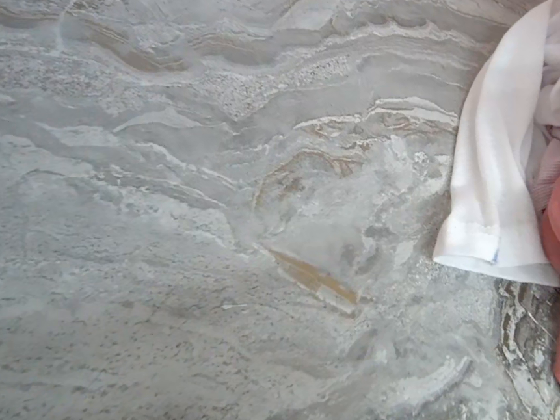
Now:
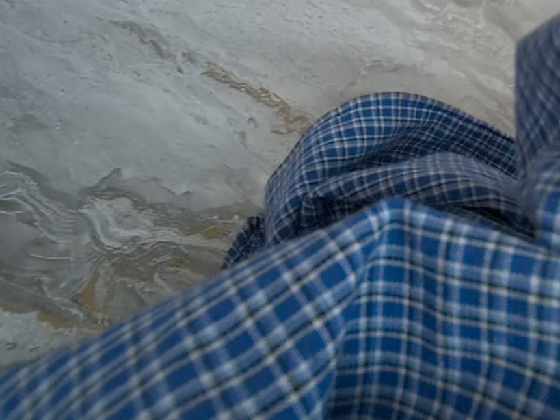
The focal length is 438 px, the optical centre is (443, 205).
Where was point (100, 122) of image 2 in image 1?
out of view
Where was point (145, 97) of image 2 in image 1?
out of view
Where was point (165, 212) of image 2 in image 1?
out of view
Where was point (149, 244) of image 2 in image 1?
out of view
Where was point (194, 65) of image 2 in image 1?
out of view
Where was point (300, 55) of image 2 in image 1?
out of view
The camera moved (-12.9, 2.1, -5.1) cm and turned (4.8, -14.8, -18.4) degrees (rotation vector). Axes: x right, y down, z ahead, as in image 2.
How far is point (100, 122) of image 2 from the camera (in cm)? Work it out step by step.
Match in image 1: out of view, so can't triangulate
Depth by eye ≈ 20.6 cm
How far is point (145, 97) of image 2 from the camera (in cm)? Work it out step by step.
Match in image 1: out of view, so can't triangulate
Depth by eye ≈ 21.8 cm
